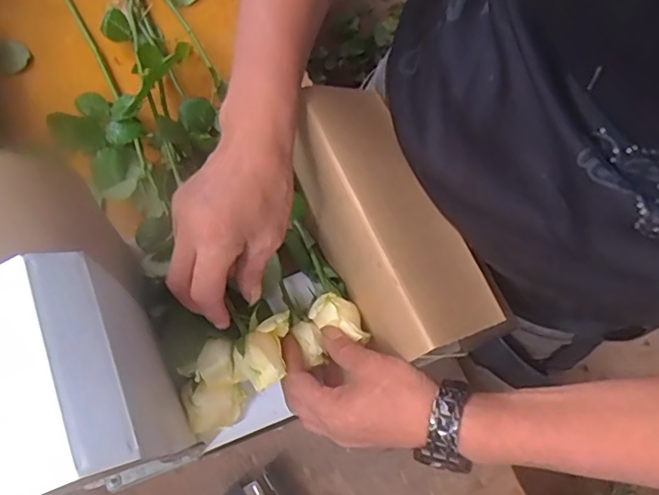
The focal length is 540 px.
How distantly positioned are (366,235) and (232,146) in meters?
0.114

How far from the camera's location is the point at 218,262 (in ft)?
1.196

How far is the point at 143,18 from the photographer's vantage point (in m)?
0.615

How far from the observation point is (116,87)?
610 mm

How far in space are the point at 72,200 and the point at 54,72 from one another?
10.55 inches

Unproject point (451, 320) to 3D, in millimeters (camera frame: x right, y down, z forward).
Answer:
(79, 49, 370)

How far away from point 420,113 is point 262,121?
0.110 metres

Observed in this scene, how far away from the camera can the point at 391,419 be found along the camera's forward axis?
0.384 meters

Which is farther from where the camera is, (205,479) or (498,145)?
(205,479)

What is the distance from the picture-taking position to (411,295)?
0.368 meters

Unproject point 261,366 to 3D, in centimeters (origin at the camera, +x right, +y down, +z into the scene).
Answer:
(-5.4, 9.5, 42.0)

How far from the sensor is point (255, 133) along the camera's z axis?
378 millimetres

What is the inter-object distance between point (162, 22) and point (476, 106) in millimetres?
420

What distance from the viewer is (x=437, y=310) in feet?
1.207

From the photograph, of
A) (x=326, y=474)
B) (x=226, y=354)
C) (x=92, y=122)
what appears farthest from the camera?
(x=92, y=122)

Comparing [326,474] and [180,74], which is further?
[180,74]

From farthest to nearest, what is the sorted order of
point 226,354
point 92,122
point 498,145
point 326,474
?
point 92,122, point 326,474, point 226,354, point 498,145

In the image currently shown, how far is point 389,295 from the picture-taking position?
0.386 metres

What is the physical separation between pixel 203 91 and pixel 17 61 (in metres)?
0.204

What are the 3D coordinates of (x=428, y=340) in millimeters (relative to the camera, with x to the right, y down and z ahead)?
(63, 61, 359)

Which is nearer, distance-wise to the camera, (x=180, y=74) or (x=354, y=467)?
(x=354, y=467)

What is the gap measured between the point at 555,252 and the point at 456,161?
0.279ft

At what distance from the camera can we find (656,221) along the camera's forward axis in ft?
0.935
